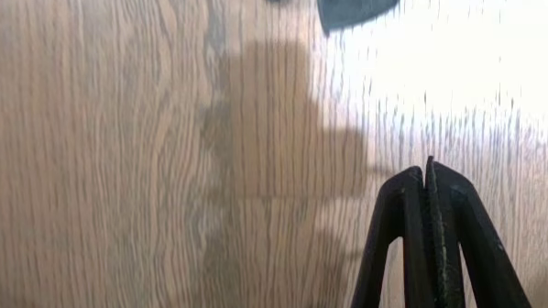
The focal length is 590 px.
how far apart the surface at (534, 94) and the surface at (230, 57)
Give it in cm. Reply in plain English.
The distance is about 26.8 centimetres.
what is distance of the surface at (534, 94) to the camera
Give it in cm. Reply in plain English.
I'd say 49.4 centimetres.
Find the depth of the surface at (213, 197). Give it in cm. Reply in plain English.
About 54.7 centimetres.
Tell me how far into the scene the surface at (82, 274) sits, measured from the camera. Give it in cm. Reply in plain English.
Estimated at 57.5 centimetres.
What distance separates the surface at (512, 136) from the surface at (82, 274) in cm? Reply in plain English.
That's roughly 41.7 centimetres.
